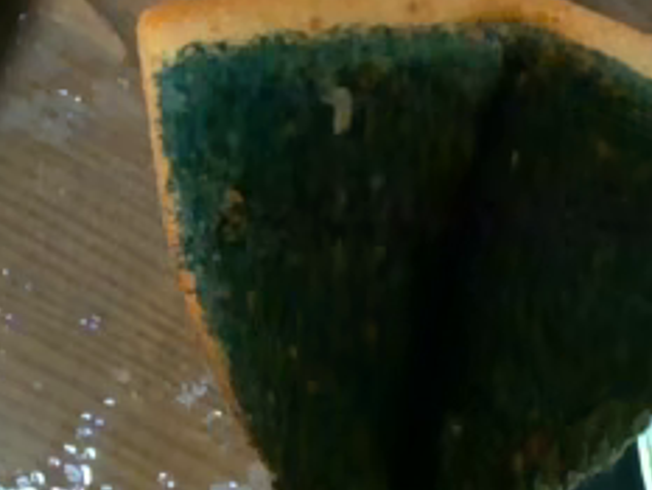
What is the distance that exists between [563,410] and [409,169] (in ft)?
0.072

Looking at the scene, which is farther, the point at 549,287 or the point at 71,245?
the point at 71,245

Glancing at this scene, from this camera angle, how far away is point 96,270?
0.729 feet

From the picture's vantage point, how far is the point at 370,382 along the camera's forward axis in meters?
0.069

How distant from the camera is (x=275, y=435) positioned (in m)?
0.070

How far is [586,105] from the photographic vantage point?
6.8cm

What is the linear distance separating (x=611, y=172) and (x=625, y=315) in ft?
0.036

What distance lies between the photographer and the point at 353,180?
0.067m

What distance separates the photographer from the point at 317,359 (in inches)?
2.71

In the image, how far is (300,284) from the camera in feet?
0.224

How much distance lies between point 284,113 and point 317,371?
0.063 feet

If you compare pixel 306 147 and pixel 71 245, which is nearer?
pixel 306 147

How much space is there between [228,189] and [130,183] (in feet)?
0.520

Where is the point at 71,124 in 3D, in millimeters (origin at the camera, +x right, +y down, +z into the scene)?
(-60, -29, 219)

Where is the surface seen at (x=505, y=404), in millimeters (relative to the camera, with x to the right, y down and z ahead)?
(14, 12, 70)

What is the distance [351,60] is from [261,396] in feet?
0.085

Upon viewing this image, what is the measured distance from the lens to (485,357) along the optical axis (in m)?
0.070

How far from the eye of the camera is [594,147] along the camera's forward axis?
0.068m

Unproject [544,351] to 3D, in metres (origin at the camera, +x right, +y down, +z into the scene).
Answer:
(0.017, 0.008, 0.069)

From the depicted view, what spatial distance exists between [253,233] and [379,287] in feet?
0.033
